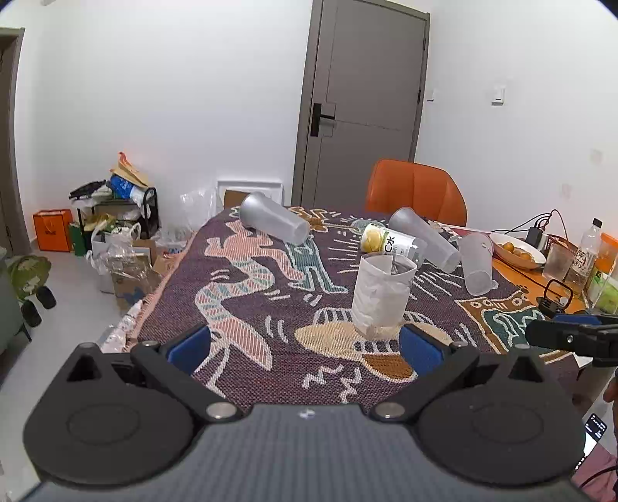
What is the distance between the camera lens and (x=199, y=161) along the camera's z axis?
180.0 centimetres

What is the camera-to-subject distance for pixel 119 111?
152.6 centimetres

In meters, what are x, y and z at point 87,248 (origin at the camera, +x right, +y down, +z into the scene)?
(-1.634, -0.067, 1.696)

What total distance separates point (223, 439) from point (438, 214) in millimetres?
1234

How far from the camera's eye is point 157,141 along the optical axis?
1686 mm

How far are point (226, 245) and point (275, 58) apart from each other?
1.626 metres

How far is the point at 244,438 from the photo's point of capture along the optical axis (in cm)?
4.9

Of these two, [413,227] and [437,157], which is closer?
[413,227]

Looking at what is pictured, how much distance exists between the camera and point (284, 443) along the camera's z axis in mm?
49

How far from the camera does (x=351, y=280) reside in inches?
19.25

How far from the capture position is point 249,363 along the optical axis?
0.298 m

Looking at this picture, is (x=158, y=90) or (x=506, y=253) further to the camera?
(x=158, y=90)

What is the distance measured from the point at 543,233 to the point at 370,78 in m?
1.545

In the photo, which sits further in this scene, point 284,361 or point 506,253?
point 506,253

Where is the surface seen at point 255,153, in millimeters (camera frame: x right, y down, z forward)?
(-341, -702, 1837)

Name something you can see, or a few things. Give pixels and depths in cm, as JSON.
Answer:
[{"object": "white paper label", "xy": [381, 295], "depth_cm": 32.2}, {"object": "orange chair", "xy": [415, 189], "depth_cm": 111.3}, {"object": "patterned tablecloth", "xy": [251, 305], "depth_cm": 39.5}, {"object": "labelled bottle", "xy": [392, 241], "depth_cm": 53.6}]

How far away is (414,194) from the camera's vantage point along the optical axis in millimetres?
1117

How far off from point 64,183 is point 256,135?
164.1cm
